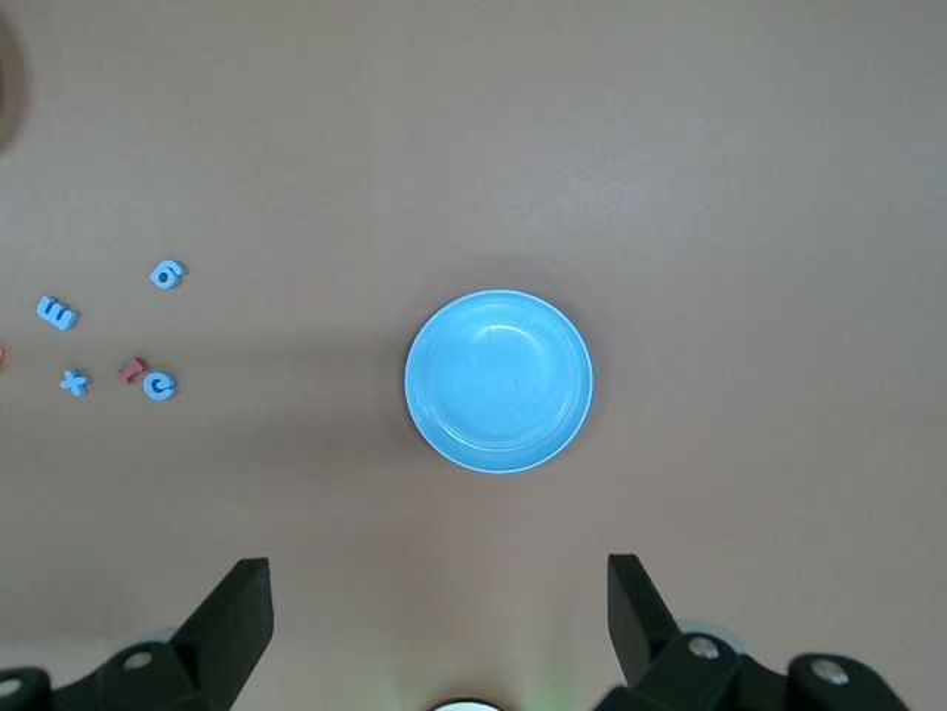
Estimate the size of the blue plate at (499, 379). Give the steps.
Real size ≈ 19.9 cm
Opposite edges: (404, 382), (592, 382)
Size in the image = 592 - 404 = 188 px
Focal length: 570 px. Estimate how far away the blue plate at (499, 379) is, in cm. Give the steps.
Depth = focal length × real size / size in the image = 570 × 19.9 / 188 = 60.3 cm
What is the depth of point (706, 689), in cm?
9.3
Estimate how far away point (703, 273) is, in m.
0.602
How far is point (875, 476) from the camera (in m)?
0.634
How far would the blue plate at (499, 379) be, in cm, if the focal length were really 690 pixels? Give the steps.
Depth = focal length × real size / size in the image = 690 × 19.9 / 188 = 73.0 cm
